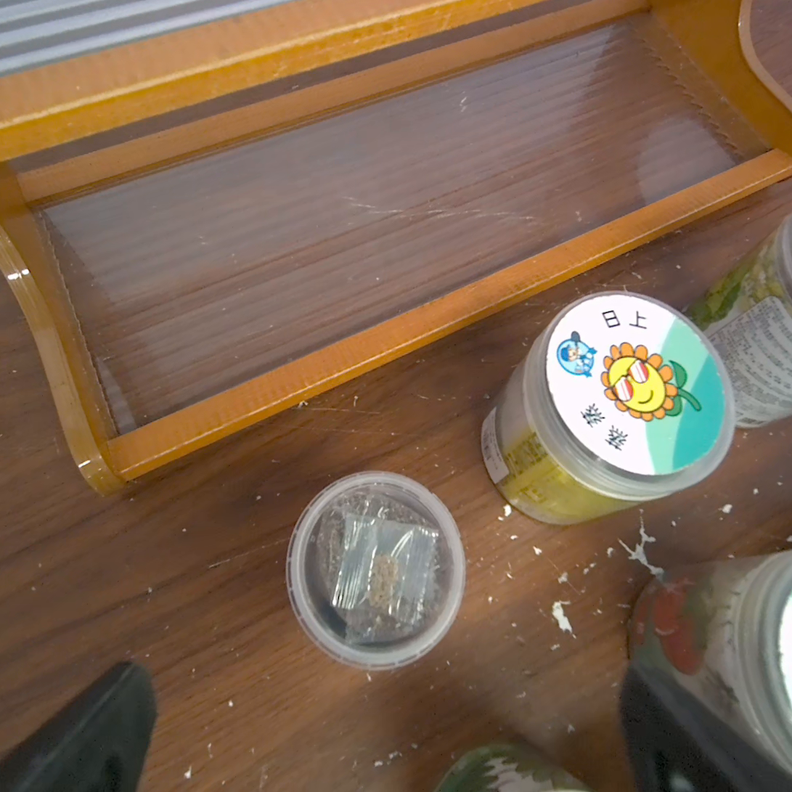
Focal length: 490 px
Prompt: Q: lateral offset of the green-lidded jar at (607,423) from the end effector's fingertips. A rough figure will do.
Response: right 91 mm

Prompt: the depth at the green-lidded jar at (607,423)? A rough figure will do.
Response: 194 mm

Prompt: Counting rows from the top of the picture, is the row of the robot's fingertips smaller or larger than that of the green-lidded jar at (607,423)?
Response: larger

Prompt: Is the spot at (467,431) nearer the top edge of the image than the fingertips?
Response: yes

